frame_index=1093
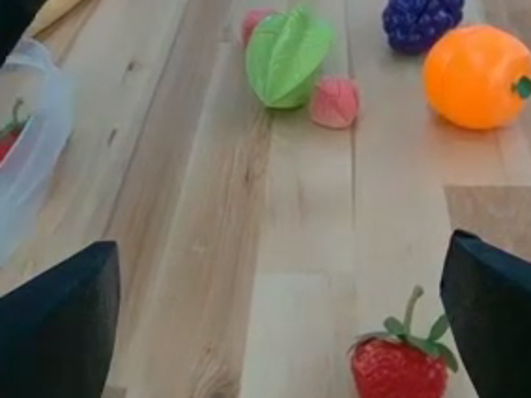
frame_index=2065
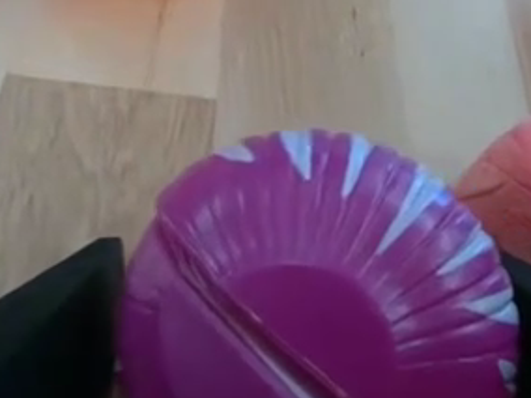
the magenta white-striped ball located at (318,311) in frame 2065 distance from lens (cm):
7.2
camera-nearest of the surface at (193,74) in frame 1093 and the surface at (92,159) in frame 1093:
surface at (92,159) in frame 1093
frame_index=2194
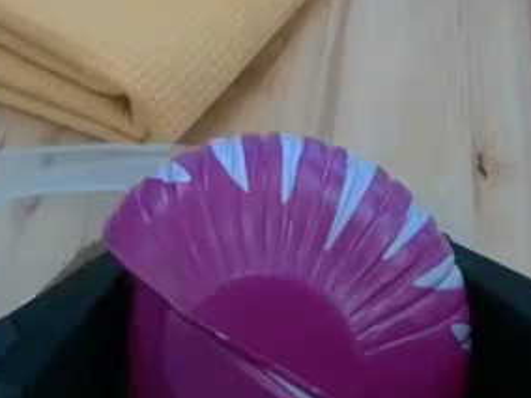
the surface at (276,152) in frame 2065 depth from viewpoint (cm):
8.0
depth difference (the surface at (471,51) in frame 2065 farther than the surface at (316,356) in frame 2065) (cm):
8.8
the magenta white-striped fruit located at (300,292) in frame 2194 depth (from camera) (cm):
6.9
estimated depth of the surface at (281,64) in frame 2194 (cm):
24.6
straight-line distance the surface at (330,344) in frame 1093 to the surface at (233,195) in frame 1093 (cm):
9.7
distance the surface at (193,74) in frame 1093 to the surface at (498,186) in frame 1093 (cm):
19.9
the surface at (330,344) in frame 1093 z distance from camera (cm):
24.5
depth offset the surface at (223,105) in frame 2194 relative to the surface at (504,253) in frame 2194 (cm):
3.5
